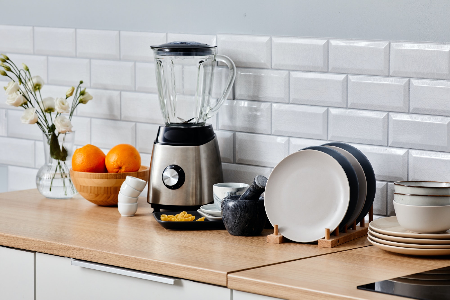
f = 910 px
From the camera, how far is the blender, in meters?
2.28
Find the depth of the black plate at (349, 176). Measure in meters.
1.94
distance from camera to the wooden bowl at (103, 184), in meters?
2.31
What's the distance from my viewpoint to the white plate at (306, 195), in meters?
1.98
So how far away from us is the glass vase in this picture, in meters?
2.44
